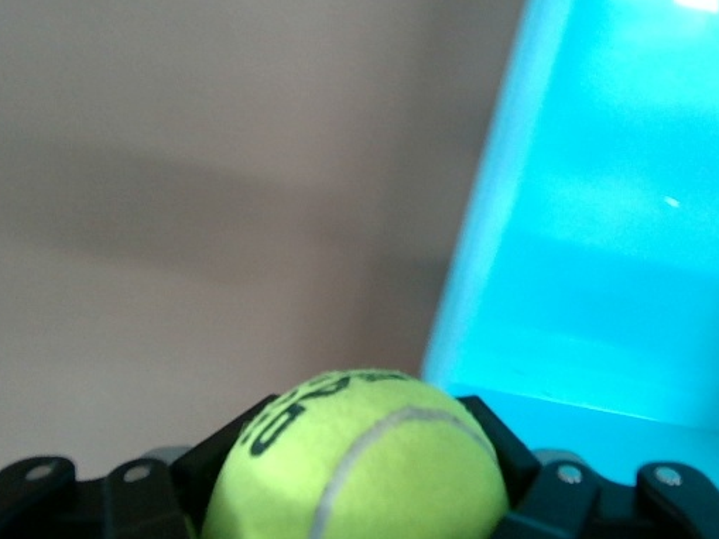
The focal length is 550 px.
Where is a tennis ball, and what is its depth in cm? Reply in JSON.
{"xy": [365, 459], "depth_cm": 10.0}
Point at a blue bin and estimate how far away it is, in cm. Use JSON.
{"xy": [654, 297], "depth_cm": 33.8}
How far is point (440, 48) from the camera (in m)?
0.28
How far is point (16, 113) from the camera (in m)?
0.28
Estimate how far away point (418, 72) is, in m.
0.28
